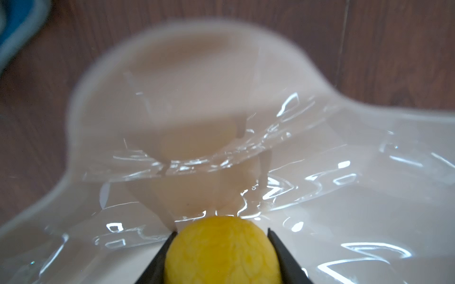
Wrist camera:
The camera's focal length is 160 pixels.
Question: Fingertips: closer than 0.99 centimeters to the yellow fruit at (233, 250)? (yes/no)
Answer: No.

